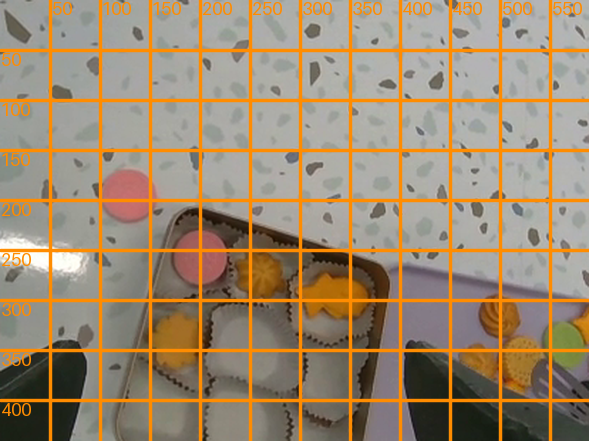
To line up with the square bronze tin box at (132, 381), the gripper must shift left.
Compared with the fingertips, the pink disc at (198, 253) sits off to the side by 50 millimeters to the left.
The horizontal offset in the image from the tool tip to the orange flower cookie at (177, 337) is 65 millimeters to the left.
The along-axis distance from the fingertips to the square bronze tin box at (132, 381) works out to 132 millimeters.
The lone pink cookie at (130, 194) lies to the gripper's left.
